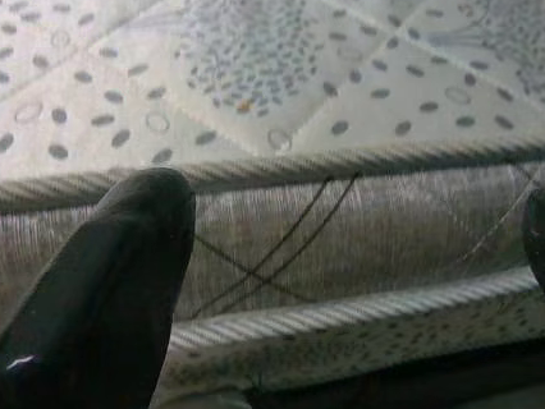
1. Please compute the straight-line distance between the spot at (491, 67) and the spot at (141, 150).
A) 0.079 m B) 0.157 m
B
2. Which is further off, the spot at (37, 82) or the spot at (276, 348)?
A) the spot at (276, 348) B) the spot at (37, 82)
A
3. Please estimate how far the spot at (379, 3) lies from the spot at (385, 3).
0.003 m
4. Tell me the distance between the camera and the spot at (385, 3).
A) 0.521 m B) 0.360 m C) 0.249 m
C
5. the spot at (187, 354) further than 0.5 m from cam
A) Yes B) No
B
6. Estimate how far from the lens the spot at (491, 67) is.
A) 0.470 m B) 0.226 m
B
7. Checking: how far is the spot at (276, 348) from the spot at (37, 82)?
A) 0.153 m B) 0.081 m
A
8. In terms of distance from the camera, does the spot at (379, 3) exceed the spot at (141, 150)?
A) Yes B) No
A
